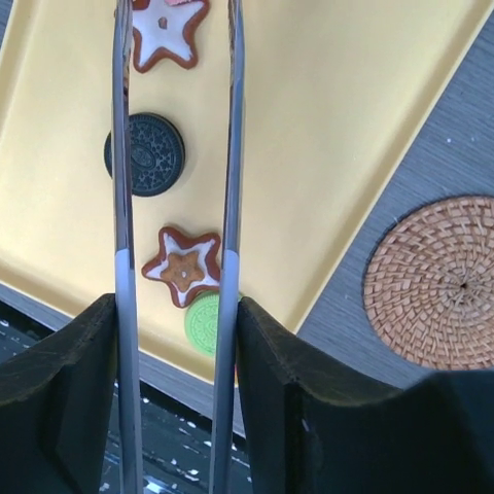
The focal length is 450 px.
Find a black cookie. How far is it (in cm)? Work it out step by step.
Location: (157, 159)
Edge pixels: (156, 115), (158, 194)
Size in pixels = √((158 − 156)² + (194 − 115)²) = 79 px
True size ≈ 4.3 cm
Distance from the camera = focal length × true size / size in pixels = 450 × 4.3 / 79 = 24.5 cm
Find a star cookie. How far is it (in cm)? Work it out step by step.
Location: (184, 267)
Edge pixels: (176, 305), (186, 236)
Size in pixels = √((186 − 176)² + (305 − 236)²) = 70 px
True size ≈ 4.4 cm
Distance from the camera = focal length × true size / size in pixels = 450 × 4.4 / 70 = 28.3 cm
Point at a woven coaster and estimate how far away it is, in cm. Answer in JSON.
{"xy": [466, 275], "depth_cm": 24.9}
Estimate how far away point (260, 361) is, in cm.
9.5
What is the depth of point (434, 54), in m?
0.22
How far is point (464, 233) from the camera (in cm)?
24.3
